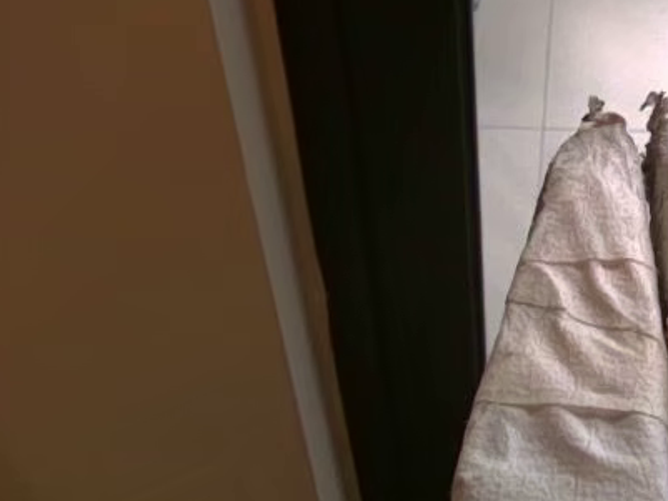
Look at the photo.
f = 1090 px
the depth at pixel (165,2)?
498 millimetres from the camera.
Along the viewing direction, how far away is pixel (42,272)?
Depth: 619 millimetres.
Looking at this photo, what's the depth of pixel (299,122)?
Somewhere near 644 millimetres.
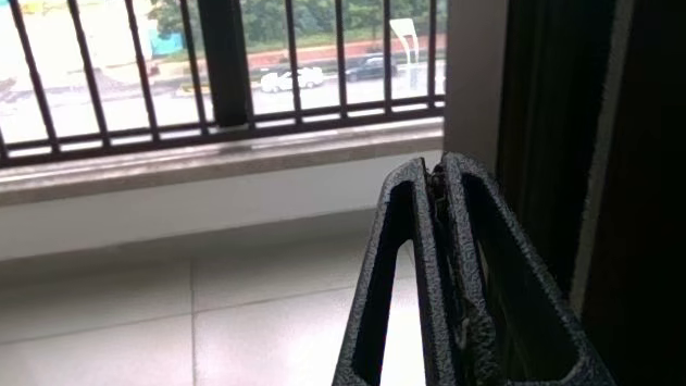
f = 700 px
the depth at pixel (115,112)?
2022 millimetres from the camera.
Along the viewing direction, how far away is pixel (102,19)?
Depth: 1900 millimetres.
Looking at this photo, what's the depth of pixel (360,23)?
Somewhere near 2026 millimetres.
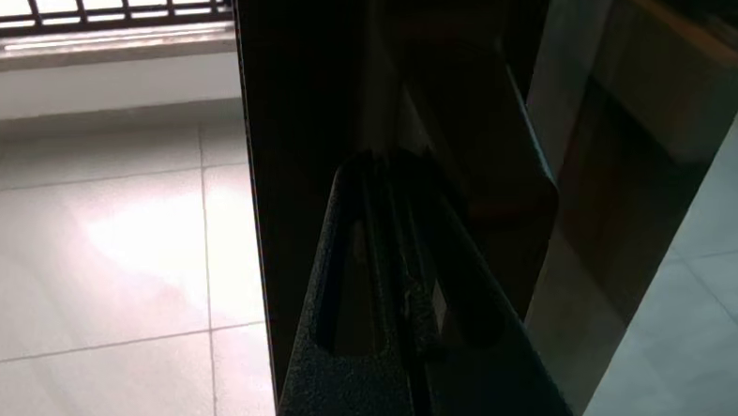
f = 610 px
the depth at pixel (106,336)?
1344 millimetres from the camera.
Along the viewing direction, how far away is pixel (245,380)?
Depth: 1292 millimetres.
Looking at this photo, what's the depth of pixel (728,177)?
Somewhere near 1828 millimetres.
